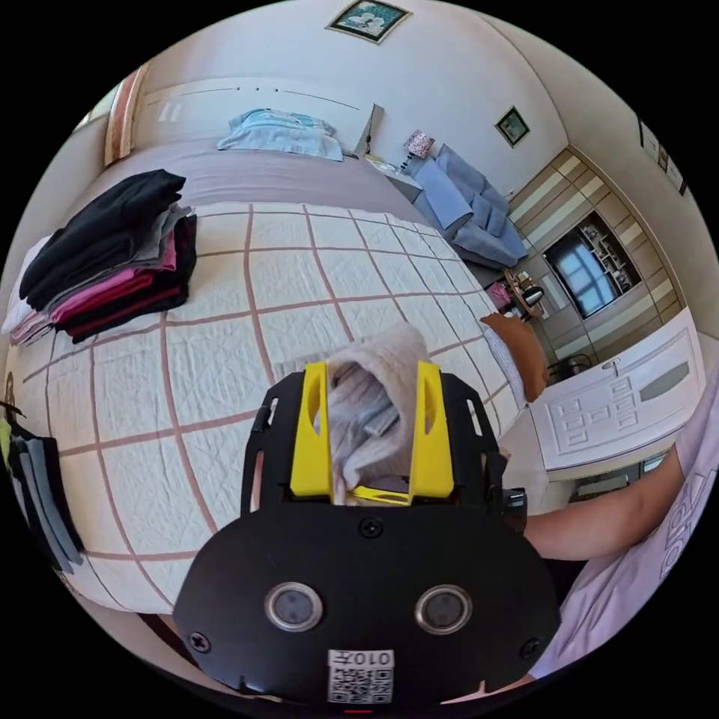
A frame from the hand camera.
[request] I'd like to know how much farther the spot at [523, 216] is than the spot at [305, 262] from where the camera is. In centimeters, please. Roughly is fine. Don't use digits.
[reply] one hundred seventy centimetres
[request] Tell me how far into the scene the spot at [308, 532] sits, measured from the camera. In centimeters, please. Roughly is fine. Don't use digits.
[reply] four centimetres
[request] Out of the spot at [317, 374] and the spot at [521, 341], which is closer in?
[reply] the spot at [317, 374]
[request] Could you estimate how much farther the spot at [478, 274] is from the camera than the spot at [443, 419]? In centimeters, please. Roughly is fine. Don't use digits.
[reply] one hundred ninety-eight centimetres
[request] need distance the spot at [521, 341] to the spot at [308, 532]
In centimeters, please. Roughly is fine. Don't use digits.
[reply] seventy-four centimetres
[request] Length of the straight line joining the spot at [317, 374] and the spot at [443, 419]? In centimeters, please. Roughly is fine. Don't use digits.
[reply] six centimetres
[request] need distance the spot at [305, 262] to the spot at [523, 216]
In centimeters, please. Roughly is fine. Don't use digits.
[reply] three hundred seventy-two centimetres
